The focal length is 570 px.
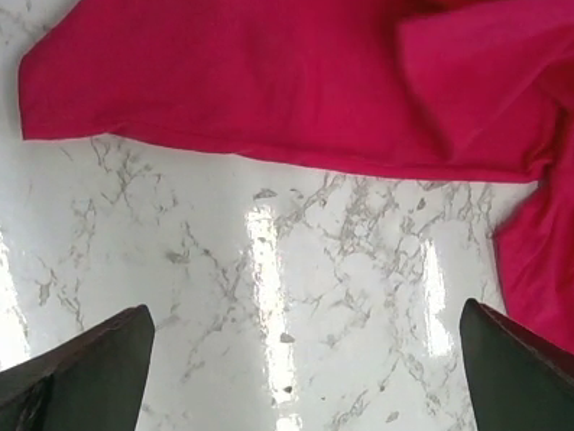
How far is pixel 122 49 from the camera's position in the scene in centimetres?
29.6

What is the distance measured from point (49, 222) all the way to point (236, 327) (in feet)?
0.40

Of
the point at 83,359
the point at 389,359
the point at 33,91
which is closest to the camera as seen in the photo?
the point at 83,359

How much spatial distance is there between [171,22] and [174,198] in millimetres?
94

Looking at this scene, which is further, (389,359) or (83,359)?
(389,359)

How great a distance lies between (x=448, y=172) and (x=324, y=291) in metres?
0.12

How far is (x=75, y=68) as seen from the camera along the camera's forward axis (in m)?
0.29

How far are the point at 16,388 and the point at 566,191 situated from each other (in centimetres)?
41.2

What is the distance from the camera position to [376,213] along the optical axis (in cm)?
37.0

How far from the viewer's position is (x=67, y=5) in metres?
0.29

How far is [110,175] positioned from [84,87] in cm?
4.7

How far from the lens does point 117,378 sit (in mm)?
123

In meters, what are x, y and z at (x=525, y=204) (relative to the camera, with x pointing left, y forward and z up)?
(-0.178, 0.415, 0.008)

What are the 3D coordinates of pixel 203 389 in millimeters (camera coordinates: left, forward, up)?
(50, 336, -104)

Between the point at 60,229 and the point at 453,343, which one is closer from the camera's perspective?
the point at 60,229

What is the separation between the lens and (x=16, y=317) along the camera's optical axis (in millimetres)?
295

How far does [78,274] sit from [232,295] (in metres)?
0.09

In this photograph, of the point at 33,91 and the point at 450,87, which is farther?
the point at 450,87

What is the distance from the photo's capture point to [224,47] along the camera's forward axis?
0.32m

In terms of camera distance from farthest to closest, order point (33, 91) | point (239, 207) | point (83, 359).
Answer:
point (239, 207), point (33, 91), point (83, 359)

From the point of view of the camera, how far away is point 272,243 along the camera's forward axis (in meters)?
0.34

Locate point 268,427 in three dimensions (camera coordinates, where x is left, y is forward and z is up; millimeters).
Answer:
(12, 354, -135)

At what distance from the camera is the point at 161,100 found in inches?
11.95
